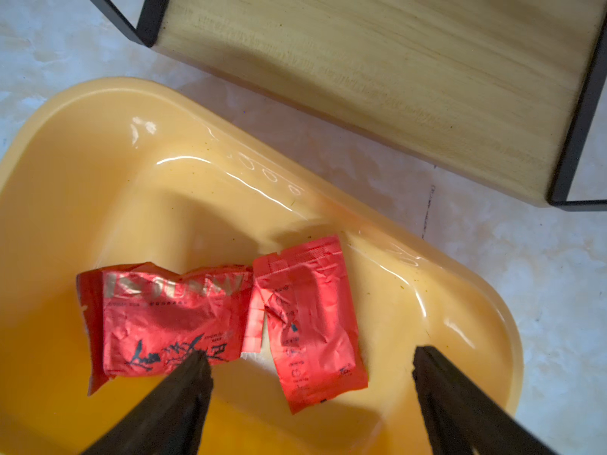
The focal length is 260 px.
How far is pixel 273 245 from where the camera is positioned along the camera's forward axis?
0.176 meters

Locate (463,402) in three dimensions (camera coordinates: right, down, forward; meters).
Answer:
(0.045, 0.046, 0.070)

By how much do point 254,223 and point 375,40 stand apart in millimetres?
139

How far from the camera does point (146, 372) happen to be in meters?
0.129

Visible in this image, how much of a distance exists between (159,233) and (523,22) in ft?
0.920

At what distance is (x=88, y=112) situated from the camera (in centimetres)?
11.6

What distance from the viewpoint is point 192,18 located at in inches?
6.39

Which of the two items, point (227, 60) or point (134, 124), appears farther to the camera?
point (227, 60)

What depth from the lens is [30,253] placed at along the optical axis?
0.133 m

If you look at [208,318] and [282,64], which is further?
[282,64]

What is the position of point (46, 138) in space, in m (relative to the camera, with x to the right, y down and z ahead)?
(-0.113, -0.036, 0.114)

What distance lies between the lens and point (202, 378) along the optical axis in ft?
0.311

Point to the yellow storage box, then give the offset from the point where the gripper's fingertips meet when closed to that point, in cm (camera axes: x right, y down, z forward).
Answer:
[101, 98], offset (-9.0, -10.2, 1.6)

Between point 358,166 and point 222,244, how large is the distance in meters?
0.107

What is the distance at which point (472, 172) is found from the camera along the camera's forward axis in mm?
171

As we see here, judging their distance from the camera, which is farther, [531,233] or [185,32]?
[531,233]

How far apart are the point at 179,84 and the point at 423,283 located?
0.681ft

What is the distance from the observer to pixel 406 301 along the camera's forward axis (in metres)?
0.178
